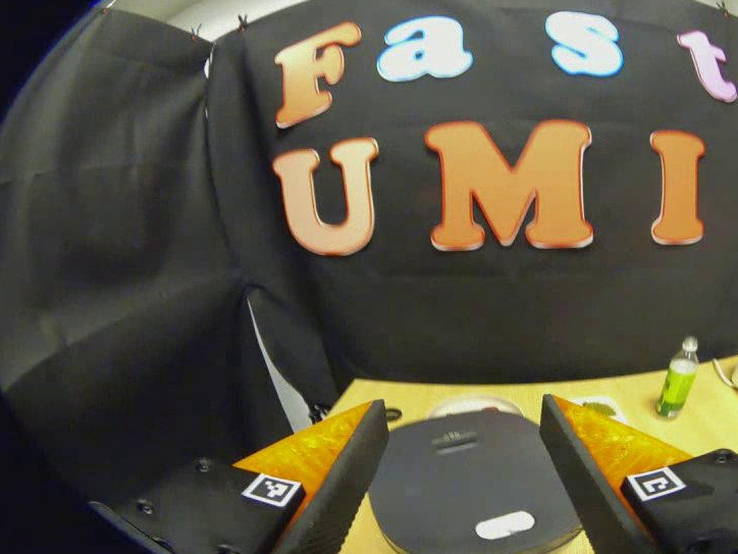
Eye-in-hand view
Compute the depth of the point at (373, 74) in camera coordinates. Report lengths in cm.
Approximately 63.6cm.
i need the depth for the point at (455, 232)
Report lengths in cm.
The camera is 66.9cm from the point at (455, 232).
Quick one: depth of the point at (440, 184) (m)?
Estimated at 0.651m.
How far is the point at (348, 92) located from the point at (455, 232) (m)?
0.466m or so.
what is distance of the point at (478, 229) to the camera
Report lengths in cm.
64.7cm from the camera.
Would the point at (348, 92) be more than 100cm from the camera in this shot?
Nope
